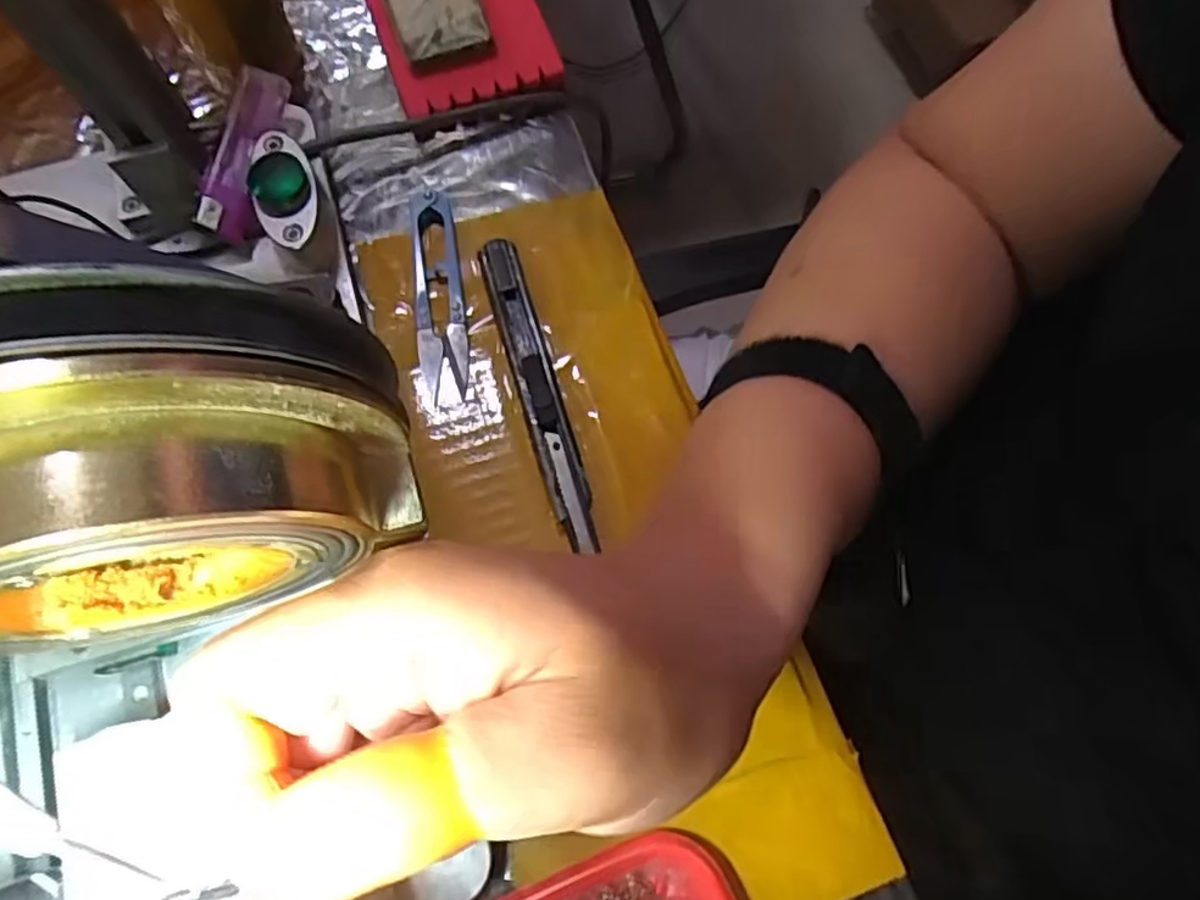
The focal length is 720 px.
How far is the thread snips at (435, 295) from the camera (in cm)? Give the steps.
Edge pixels: (422, 196), (437, 405)
Physical size ≈ 9.6 cm
Apparent size = √((437 − 422)² + (405 − 196)²) = 210 px
Depth = focal length × physical size / apparent size = 720 × 9.6 / 210 = 32.9 cm
